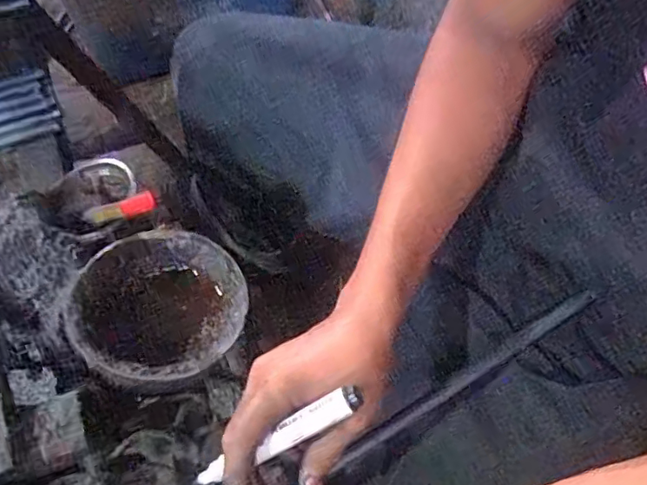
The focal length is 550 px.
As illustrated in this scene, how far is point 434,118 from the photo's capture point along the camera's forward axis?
15.97 inches

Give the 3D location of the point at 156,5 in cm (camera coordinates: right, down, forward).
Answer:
(-33.3, -47.3, 110.9)

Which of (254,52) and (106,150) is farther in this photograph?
(106,150)

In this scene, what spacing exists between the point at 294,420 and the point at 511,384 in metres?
0.164

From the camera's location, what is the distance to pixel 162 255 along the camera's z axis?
1.446 ft

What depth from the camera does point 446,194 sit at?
405mm

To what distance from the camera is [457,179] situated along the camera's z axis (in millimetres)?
407

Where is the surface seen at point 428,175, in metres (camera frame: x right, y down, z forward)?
(0.077, -0.049, 0.401)

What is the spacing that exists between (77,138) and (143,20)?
399 mm

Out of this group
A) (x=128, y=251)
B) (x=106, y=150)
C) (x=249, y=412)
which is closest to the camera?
(x=249, y=412)

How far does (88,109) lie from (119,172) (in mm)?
422

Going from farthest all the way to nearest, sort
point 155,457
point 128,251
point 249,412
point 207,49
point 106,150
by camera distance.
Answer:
point 106,150
point 207,49
point 128,251
point 155,457
point 249,412

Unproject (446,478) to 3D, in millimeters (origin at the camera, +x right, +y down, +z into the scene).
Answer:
(90, 172, 390)

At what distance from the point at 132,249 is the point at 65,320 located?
0.249 feet

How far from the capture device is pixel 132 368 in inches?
15.00

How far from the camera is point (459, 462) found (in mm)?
391

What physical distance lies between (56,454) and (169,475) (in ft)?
0.256

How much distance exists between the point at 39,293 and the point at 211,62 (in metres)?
0.390

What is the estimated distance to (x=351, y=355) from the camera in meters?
0.355

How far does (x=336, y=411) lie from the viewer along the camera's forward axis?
32.9 centimetres

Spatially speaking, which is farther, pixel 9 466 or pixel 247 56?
pixel 247 56

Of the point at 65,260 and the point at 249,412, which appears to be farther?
the point at 65,260

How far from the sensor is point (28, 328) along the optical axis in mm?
381
